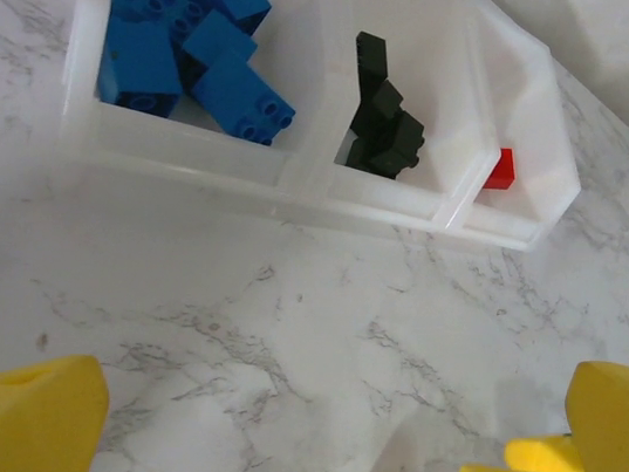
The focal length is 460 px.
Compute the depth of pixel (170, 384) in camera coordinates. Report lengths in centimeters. 22.7 cm, roughly.
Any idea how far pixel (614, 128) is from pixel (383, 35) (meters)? 0.504 m
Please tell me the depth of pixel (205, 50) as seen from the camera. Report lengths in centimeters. Approximately 24.8 cm.
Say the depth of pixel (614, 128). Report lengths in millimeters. 664 mm.
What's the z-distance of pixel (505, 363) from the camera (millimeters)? I'd say 371 mm.
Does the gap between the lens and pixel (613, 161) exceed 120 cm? No
